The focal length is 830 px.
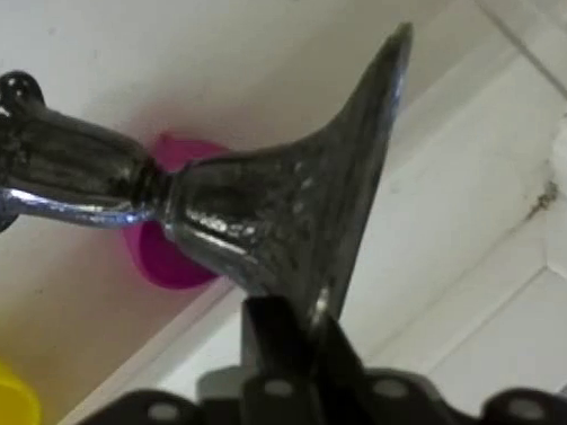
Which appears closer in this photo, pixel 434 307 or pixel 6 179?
pixel 6 179

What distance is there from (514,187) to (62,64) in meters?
0.186

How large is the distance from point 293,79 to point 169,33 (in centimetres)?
6.5

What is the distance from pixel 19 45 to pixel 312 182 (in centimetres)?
15.5

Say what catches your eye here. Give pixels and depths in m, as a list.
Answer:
- black vase [213,203]: 0.179 m

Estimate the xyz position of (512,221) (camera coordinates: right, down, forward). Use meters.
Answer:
(0.093, 0.004, 0.365)

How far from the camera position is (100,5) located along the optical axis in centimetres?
28.1

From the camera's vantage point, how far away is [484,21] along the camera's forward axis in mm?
341

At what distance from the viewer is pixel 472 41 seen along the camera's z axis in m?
0.337

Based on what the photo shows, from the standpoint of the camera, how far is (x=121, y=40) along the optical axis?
293 millimetres

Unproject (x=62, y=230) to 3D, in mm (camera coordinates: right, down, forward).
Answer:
(-88, 7, 321)

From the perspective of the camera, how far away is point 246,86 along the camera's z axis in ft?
1.106

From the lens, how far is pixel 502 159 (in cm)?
33.8

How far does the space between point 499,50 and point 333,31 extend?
0.066 m

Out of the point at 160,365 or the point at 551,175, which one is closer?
the point at 160,365

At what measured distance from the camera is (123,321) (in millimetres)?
366

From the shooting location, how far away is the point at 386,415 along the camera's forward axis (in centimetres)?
12.3

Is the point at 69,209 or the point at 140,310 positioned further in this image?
the point at 140,310
